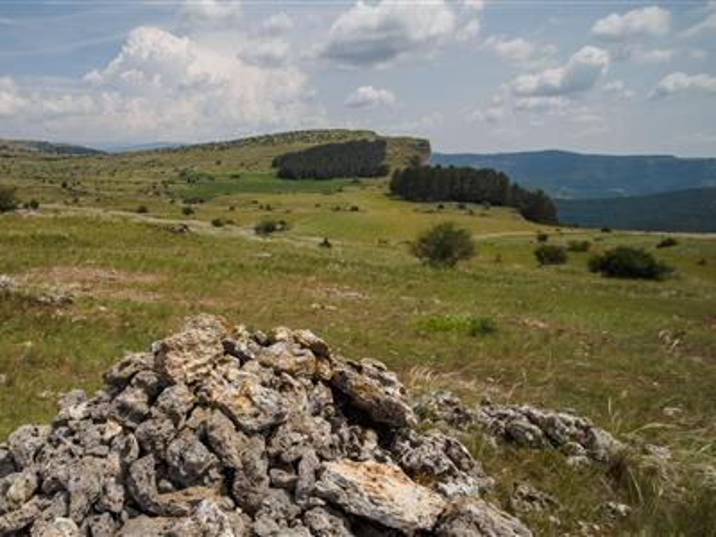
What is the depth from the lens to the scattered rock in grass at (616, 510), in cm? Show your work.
Opposite edges: (603, 507), (632, 510)
True size parallel to the image plane: about 38.8 cm
Apparent size = sqrt((632 - 603)^2 + (510 - 507)^2) = 29 px
Focal length: about 580 px
Depth = focal length * true size / apparent size = 580 * 38.8 / 29 = 776.0 cm
